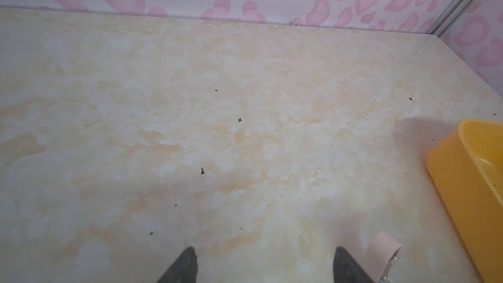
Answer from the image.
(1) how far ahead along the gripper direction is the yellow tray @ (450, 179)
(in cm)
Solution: ~15.0 centimeters
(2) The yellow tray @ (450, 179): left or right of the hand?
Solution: Right
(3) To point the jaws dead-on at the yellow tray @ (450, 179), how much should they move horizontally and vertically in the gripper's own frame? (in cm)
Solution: Right 24.1 centimeters, then down 7.4 centimeters
